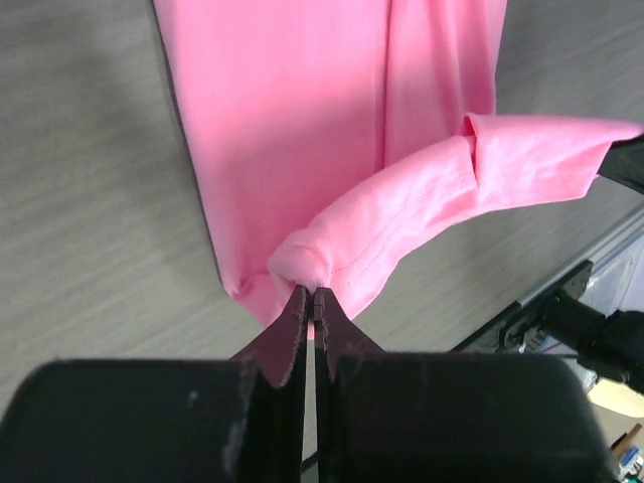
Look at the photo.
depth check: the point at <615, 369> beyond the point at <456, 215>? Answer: yes
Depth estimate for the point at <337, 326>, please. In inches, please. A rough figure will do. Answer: 4 in.
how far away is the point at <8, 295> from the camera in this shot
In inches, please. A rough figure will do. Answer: 7 in.
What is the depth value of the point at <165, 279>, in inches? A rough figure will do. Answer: Maybe 9 in.
